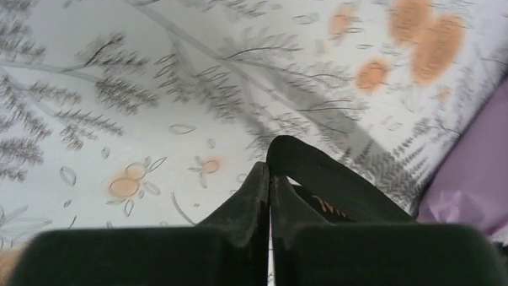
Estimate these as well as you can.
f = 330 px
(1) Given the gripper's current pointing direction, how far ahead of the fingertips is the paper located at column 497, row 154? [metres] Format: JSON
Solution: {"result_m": 0.071}
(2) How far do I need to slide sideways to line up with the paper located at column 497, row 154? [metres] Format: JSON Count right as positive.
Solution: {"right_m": 0.179}
